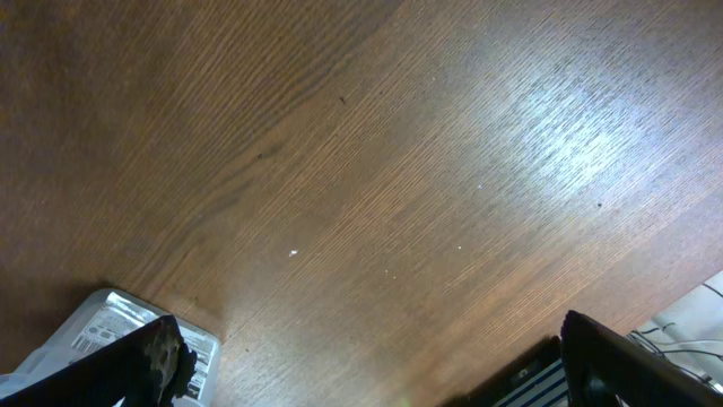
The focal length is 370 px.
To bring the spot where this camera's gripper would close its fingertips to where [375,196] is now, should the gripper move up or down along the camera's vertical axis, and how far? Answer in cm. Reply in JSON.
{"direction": "up", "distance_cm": 3.9}

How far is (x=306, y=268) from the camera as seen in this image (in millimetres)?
298

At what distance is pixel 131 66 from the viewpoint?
0.222m

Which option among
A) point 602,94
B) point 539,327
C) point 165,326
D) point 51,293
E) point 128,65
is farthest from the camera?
point 539,327

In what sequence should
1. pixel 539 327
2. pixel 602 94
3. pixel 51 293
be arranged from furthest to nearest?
pixel 539 327 > pixel 51 293 > pixel 602 94

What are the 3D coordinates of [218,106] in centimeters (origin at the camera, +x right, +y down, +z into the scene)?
(-9.1, -6.2, 23.8)

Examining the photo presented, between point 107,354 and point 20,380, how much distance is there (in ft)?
0.704

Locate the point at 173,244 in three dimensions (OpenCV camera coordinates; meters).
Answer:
(-0.141, 0.032, 0.278)

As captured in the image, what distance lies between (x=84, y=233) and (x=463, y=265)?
11.67 inches

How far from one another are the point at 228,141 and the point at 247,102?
31mm

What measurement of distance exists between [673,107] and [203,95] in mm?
332

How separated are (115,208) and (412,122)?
22.0 centimetres

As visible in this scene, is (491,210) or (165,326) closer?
(165,326)

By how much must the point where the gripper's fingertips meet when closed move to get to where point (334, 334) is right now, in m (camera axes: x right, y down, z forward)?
(-0.021, 0.085, 0.237)

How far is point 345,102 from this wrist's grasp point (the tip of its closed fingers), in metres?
0.180

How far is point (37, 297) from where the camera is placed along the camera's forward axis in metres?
0.287

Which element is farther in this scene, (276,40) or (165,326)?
(276,40)

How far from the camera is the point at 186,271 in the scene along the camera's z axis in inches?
11.39

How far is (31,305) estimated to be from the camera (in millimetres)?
290

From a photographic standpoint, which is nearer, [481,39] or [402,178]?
[481,39]

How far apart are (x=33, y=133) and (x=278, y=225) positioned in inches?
6.60

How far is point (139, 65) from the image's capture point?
222 millimetres

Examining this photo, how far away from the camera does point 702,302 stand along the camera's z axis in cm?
36.0

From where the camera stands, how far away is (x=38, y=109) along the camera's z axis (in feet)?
0.749

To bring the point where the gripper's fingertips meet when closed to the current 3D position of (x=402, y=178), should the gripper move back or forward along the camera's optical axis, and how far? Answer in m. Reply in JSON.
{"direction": "forward", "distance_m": 0.176}

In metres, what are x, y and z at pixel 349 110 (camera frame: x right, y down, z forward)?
(-0.006, -0.062, 0.246)

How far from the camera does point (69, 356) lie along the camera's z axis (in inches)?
8.98
